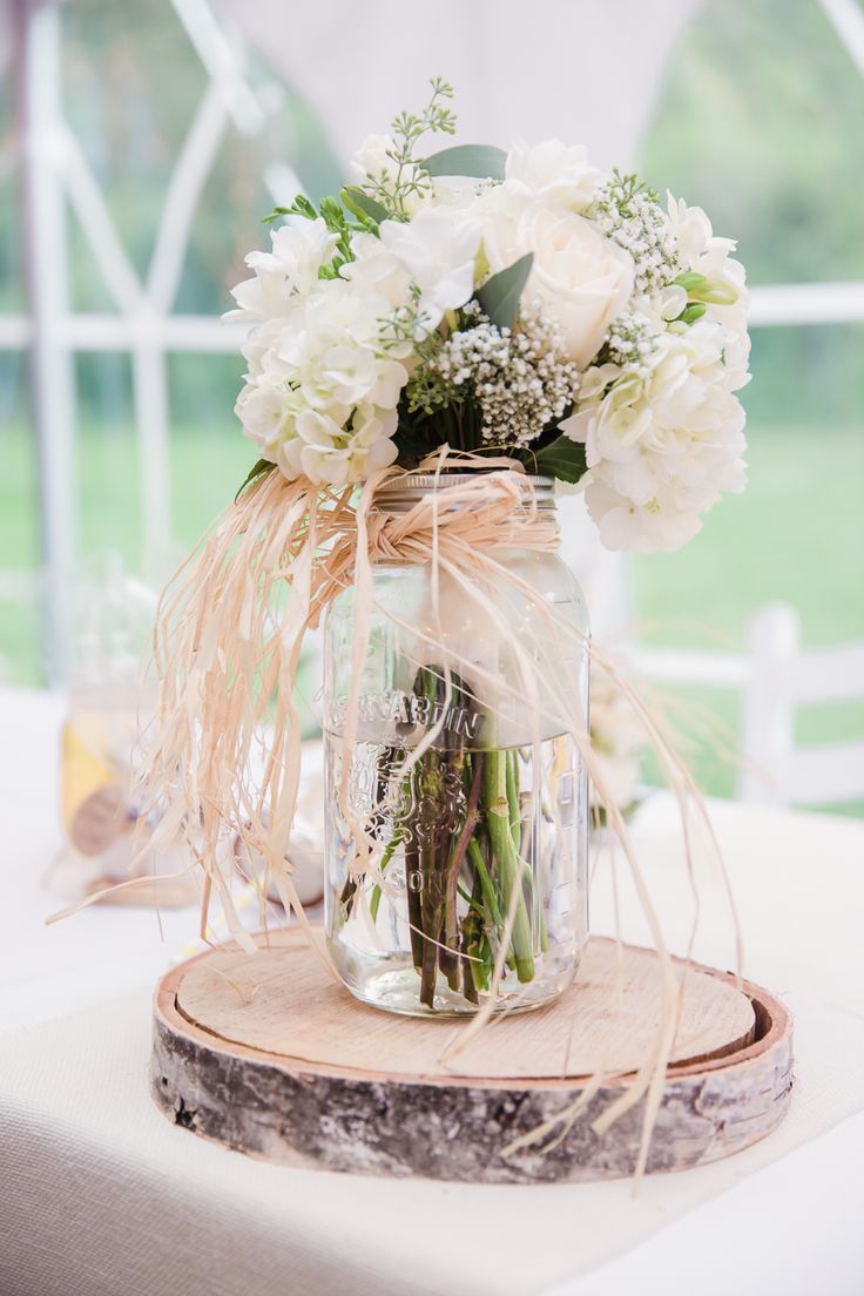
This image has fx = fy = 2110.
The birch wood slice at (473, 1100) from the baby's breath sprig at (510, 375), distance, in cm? Approx. 23.3 cm
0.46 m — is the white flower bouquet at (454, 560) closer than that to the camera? No
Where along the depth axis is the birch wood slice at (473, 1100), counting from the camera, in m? Approx. 0.666 m
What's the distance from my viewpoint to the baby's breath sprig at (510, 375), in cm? Approx. 69.0 cm
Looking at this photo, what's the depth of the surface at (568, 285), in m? Approx. 0.692 m
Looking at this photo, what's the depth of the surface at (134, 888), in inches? Approx. 39.0 in
